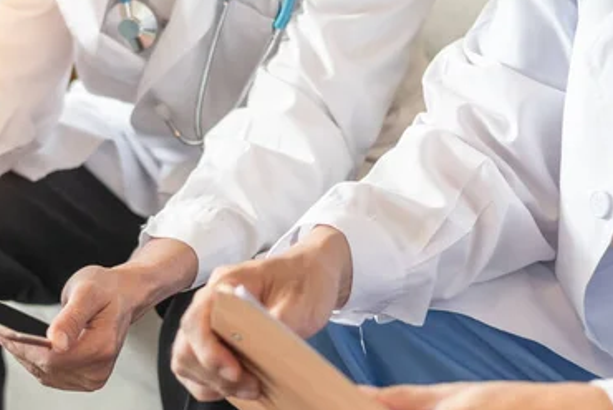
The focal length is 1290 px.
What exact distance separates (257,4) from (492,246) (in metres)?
0.40

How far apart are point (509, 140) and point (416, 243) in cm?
13

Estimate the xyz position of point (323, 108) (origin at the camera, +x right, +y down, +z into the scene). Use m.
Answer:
(0.02, -0.09, 1.22)

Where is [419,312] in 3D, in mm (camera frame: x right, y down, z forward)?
(88, 83, 1003)

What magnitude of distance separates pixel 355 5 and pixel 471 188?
0.91 ft

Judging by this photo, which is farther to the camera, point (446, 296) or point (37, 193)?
point (37, 193)

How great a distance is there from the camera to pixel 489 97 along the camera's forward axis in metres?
1.08

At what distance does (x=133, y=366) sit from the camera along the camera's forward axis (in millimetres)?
1364

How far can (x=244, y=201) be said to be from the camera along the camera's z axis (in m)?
1.15

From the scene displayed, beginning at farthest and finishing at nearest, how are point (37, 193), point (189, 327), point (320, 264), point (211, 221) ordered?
point (37, 193), point (211, 221), point (320, 264), point (189, 327)

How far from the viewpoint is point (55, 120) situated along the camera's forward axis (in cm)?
143

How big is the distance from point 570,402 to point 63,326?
438 mm

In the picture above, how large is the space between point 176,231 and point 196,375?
0.33m

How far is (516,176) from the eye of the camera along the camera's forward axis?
1063 mm

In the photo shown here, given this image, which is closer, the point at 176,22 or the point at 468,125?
the point at 468,125

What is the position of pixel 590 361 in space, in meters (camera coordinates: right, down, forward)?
(0.22, 0.12, 1.02)

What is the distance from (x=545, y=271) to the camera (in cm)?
109

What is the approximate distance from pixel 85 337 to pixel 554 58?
1.48 ft

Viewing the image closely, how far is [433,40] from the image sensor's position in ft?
4.93

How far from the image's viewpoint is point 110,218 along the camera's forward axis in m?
1.37

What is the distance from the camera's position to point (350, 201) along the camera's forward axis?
998 mm

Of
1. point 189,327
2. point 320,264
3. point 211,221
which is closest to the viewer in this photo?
point 189,327
